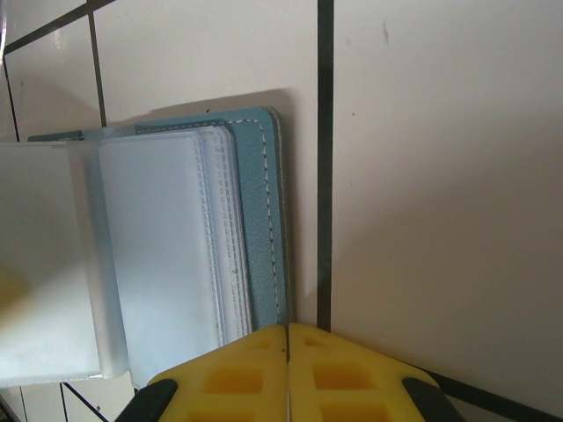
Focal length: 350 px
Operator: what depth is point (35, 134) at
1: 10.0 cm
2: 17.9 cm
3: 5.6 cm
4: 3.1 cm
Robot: 2
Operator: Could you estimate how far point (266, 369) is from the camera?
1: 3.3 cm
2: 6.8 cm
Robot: 2
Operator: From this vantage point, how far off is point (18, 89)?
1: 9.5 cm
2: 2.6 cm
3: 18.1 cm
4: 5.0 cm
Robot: 3
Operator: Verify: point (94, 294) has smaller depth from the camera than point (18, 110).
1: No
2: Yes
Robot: 2
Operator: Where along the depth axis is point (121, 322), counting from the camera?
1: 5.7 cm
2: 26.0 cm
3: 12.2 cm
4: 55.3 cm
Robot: 3
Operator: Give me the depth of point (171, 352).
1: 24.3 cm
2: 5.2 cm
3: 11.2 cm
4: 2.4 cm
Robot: 3
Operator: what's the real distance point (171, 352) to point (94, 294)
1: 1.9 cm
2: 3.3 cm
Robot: 2
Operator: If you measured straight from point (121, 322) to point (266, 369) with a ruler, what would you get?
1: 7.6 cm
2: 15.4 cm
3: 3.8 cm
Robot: 1
